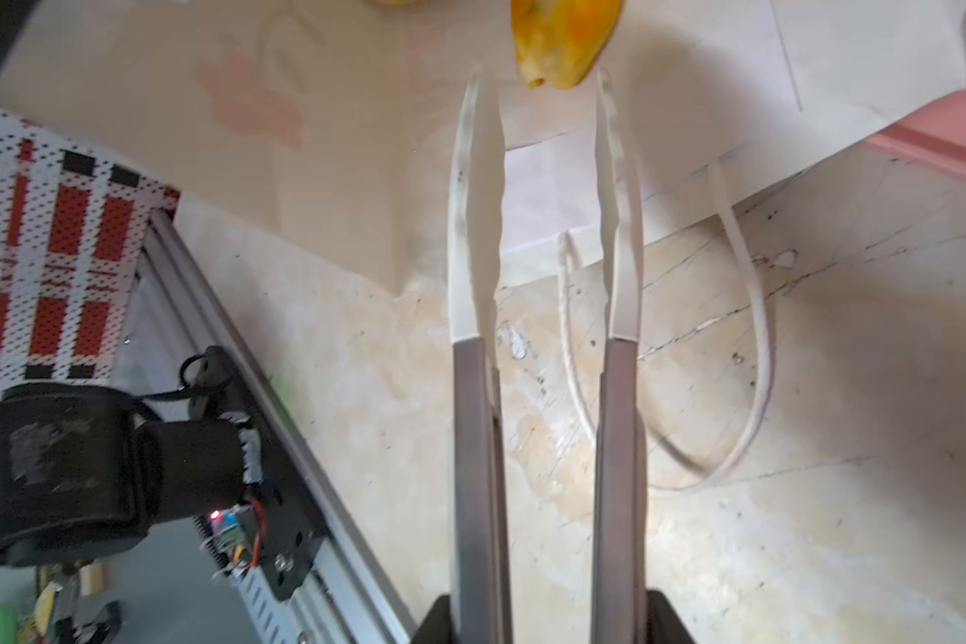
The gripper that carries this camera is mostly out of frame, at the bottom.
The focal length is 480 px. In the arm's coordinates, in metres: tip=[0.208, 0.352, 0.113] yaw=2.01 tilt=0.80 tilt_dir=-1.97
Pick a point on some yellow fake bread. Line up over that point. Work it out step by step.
Yellow fake bread: pixel (568, 8)
Going straight down, the gripper lands at: (690, 522)
Error right in the image ≈ -0.031 m
Error up in the image ≈ 0.185 m
Image right, in the arm's axes = (cos(yaw), sin(yaw)) = (cos(2.01), sin(2.01)) = (-0.425, 0.905)
Image up, in the arm's axes = (-sin(yaw), cos(yaw)) = (-0.905, -0.425)
Move = error right × image right + error up × image up = -0.031 × (-0.425, 0.905) + 0.185 × (-0.905, -0.425) = (-0.154, -0.107) m
Goal = tip + move = (0.208, 0.352) + (-0.154, -0.107) = (0.054, 0.245) m
Length of the move = √((-0.154)² + (-0.107)²) = 0.188 m
Lined up before moving (within 0.02 m)? 0.188 ≥ 0.02, so no
